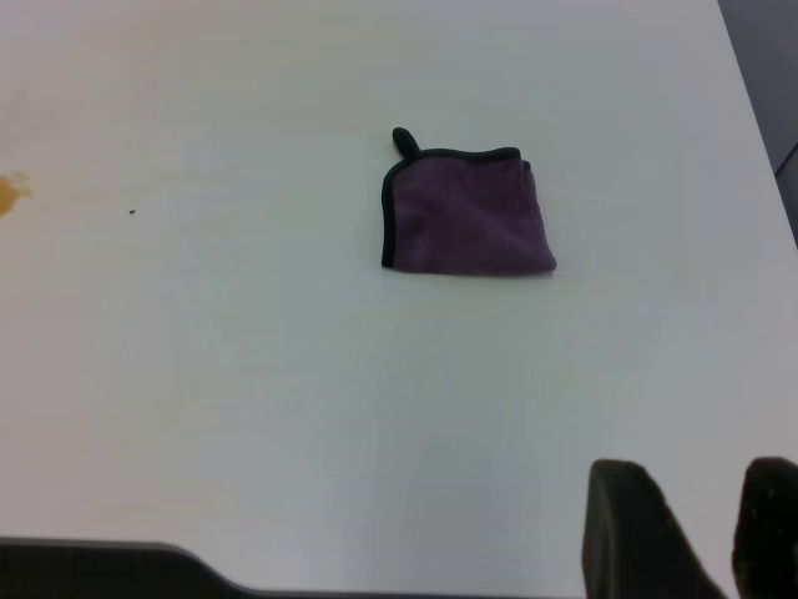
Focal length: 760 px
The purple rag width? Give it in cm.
~12.1 cm

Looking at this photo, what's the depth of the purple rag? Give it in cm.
~57.5 cm

